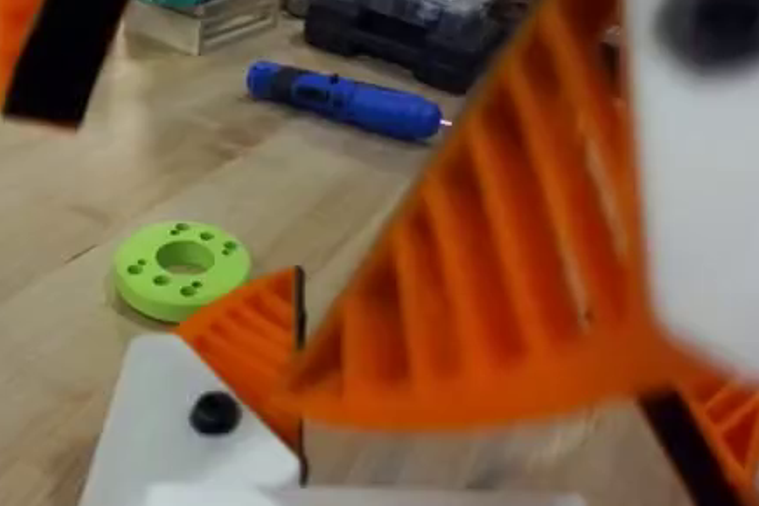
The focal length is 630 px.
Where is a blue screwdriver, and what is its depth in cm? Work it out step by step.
Position in the image: (393, 112)
Endpoints: (342, 121), (352, 80)
Size in pixels = √((352 - 342)² + (121 - 80)²) = 42 px
Real size ≈ 4.2 cm
Distance = focal length · real size / size in pixels = 630 · 4.2 / 42 = 63.0 cm
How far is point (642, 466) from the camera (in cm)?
37.0
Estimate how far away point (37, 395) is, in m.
0.336
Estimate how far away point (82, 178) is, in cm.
50.8
